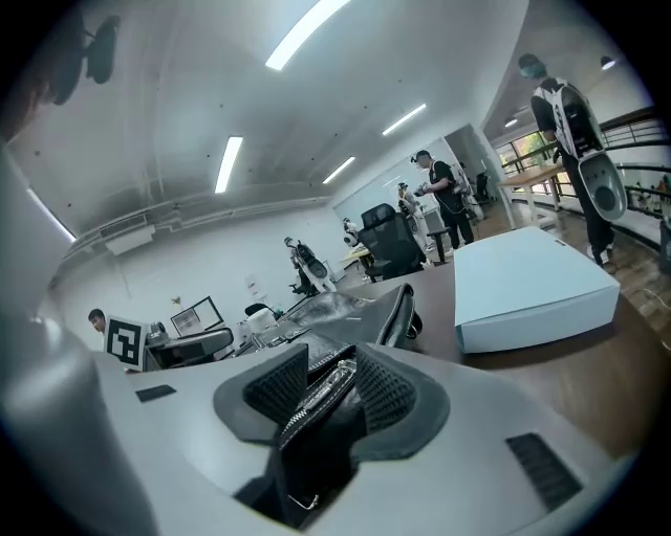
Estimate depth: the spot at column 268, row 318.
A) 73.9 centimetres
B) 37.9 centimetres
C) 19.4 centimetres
B)
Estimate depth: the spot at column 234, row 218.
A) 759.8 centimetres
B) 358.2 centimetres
B)
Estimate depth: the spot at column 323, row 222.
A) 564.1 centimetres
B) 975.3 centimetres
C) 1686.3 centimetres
A)
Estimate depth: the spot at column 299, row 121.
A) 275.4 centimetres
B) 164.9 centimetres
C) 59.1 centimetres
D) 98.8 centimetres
A)
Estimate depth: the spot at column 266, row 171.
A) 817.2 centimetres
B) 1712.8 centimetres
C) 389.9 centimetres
C)
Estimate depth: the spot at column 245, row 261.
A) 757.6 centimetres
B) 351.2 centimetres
B)
